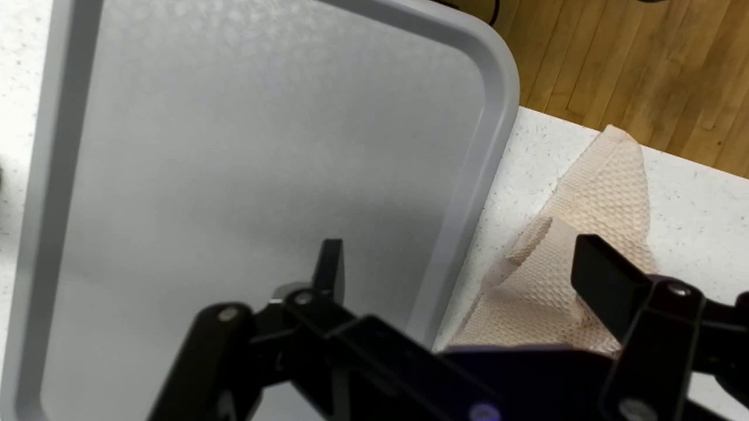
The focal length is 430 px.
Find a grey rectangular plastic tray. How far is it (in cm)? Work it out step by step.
Pixel: (261, 126)
Edge pixels: (26, 210), (480, 210)
Span in the image = 480 - 26 = 454 px
True span ≈ 31.5 cm
Depth = focal length × true span / span in the image = 430 × 31.5 / 454 = 29.8 cm
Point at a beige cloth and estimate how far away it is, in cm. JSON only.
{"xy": [529, 310], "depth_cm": 32.6}
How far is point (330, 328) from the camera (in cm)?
9.7
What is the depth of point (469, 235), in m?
0.327
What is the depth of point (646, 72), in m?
1.234
